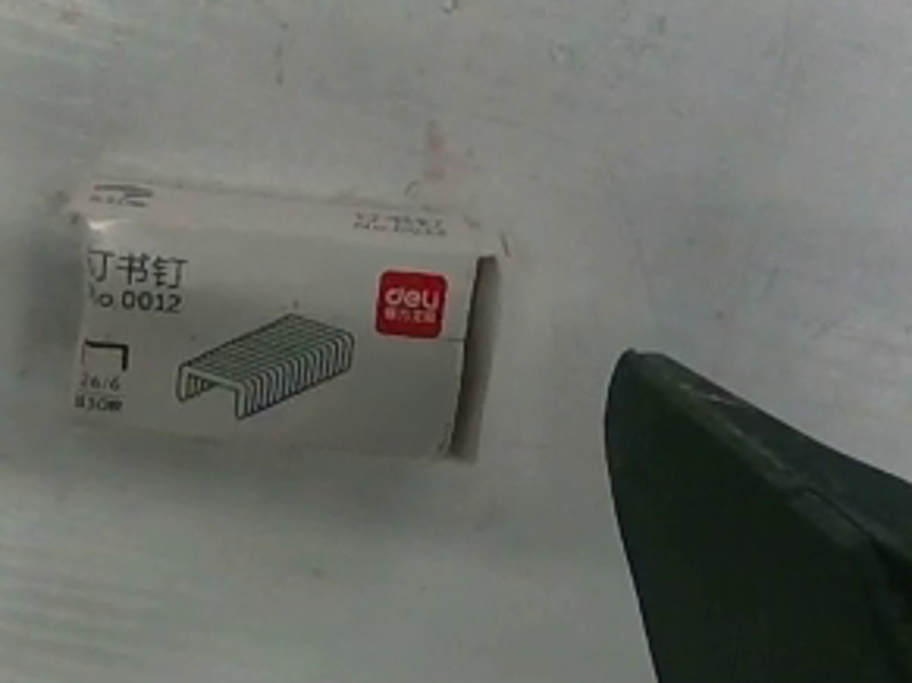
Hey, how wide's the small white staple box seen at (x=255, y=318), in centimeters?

Maybe 3.1 cm.

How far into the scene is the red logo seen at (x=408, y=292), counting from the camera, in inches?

Somewhere near 6.2 in.

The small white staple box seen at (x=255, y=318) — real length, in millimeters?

Roughly 50 mm at its longest.

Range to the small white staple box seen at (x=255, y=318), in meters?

Approximately 0.157 m.

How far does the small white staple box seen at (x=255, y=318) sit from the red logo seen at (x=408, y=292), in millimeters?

That's roughly 20 mm.

